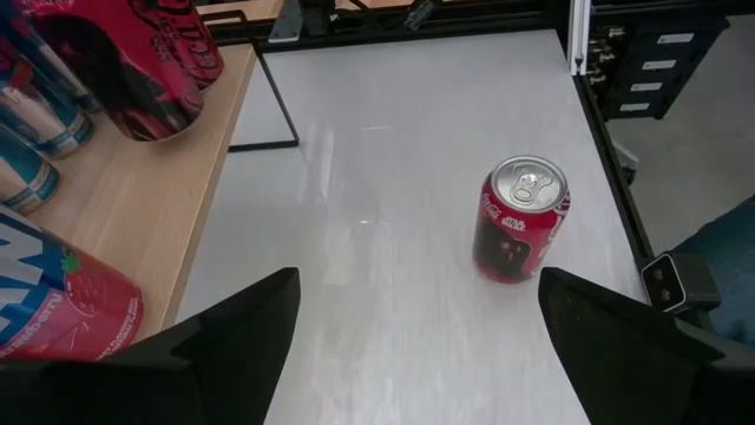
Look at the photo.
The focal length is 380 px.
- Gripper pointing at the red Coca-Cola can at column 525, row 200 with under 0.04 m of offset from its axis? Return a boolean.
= False
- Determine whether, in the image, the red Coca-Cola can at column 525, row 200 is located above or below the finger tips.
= Above
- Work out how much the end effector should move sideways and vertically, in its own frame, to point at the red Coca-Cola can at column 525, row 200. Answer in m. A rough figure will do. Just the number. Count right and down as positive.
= (0.09, 0.03)
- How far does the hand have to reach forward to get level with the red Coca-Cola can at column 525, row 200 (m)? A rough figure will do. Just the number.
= 0.16
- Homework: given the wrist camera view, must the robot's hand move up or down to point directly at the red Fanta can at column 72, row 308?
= down
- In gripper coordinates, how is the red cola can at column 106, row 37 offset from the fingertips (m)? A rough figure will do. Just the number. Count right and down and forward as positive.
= (-0.17, -0.08, 0.15)
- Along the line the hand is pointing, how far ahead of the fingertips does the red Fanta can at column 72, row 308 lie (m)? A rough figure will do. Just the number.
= 0.05
